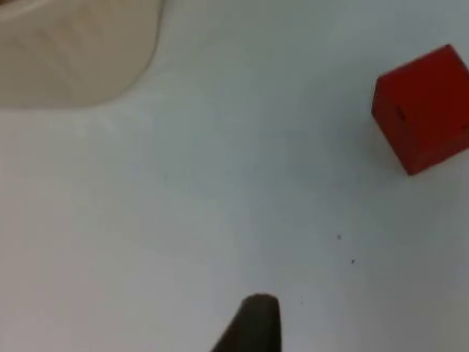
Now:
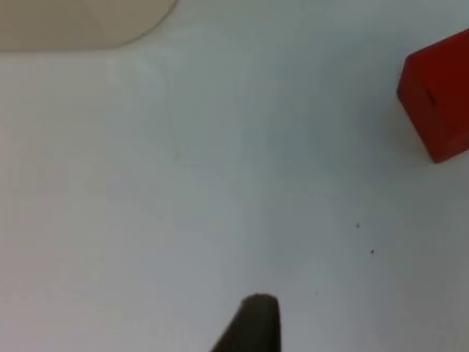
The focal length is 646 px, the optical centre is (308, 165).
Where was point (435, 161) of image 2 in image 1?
[409, 174]
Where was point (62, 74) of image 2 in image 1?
[55, 106]
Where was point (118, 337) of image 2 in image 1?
out of view
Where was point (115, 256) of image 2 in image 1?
[110, 276]
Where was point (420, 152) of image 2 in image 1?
[395, 167]
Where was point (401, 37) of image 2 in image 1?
[373, 61]
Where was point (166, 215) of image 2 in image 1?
[158, 235]
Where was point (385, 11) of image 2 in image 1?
[358, 37]
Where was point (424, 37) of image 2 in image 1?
[395, 60]
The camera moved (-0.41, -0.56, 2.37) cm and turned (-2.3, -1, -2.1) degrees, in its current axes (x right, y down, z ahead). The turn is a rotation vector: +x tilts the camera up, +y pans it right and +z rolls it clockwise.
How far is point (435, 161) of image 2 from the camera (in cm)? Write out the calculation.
Same point in image 1: (409, 174)
Lens distortion: small
With the camera's turn undone = (409, 174) rotated by (2.3, 1, 2.1) degrees = (421, 152)
Parallax in x = 421 − 435 = -14 px
Pixels from centre = 421 − 308 = 113 px
Depth = (focal length × move right − pixels from centre × move ahead) / parallax = (646 × (-0.41) − 113 × 2.37) / (-14) = (-264.86 − 267.81) / (-14) = -532.67 / (-14) = 38.0 cm
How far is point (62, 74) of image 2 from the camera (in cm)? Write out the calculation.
Same point in image 1: (55, 106)
Lens distortion: small
With the camera's turn undone = (55, 106) rotated by (2.3, 1, 2.1) degrees = (70, 71)
Parallax in x = 70 − 62 = 8 px, too small to triangulate
Depth ≈ 39.8 cm
